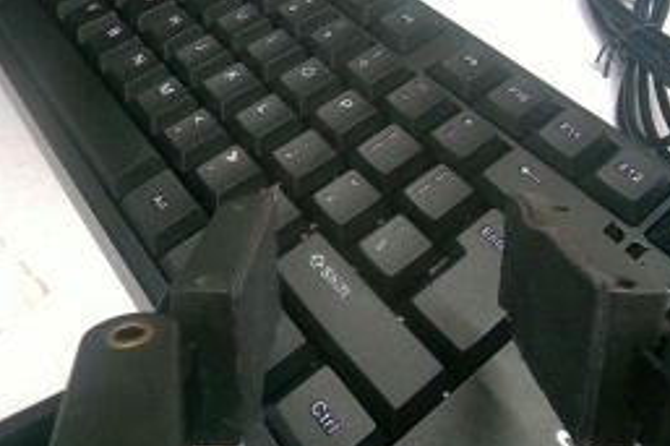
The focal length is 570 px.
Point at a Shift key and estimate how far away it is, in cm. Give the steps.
Position in the image: (381, 361)
Endpoints: (288, 253), (424, 411)
Size in pixels = sqrt((424 - 288)^2 + (411 - 253)^2) = 208 px
Real size ≈ 4.8 cm
Distance = focal length * real size / size in pixels = 570 * 4.8 / 208 = 13.2 cm
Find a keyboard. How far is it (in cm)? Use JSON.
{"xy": [233, 69], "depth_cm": 17.9}
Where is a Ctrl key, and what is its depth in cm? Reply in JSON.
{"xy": [324, 429], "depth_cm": 11.6}
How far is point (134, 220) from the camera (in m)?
0.15
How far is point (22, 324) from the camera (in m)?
0.15
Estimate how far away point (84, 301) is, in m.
0.16
